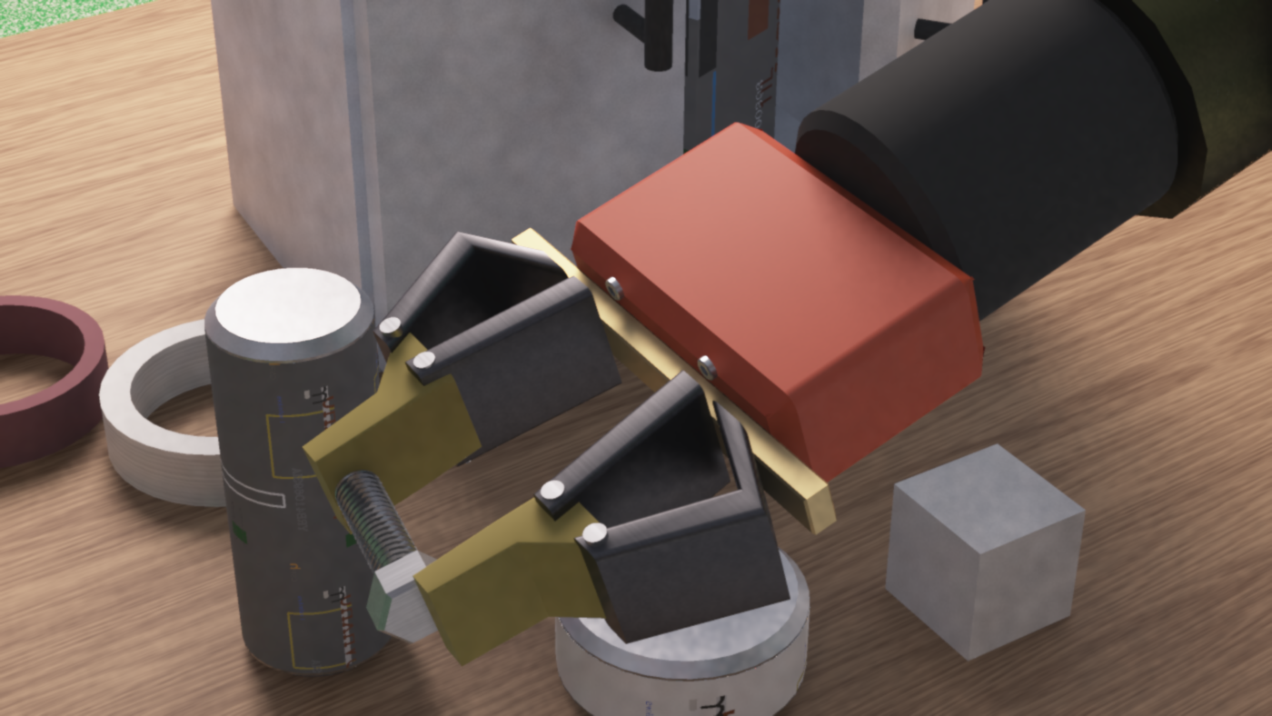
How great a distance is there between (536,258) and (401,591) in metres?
0.086

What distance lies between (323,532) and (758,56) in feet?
1.193

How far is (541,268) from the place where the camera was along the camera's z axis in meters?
0.454

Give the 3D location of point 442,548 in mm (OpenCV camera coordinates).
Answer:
(-71, 70, 784)

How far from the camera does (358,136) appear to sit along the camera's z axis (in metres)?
0.824

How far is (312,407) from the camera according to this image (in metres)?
0.662

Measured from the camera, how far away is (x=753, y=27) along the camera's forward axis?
944 mm

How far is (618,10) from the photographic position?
83.3cm

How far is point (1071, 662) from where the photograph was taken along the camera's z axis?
73.2cm

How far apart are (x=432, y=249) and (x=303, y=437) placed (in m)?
0.195

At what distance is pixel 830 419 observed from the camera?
1.364 feet

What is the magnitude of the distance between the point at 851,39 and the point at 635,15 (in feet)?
0.663

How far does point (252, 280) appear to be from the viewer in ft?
2.240

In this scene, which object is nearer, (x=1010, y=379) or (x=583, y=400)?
(x=583, y=400)

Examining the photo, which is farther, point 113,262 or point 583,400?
point 113,262

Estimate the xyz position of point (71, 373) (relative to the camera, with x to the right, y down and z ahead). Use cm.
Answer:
(-22.1, 0.6, 83.7)

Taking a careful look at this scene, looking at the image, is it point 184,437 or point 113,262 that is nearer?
point 184,437
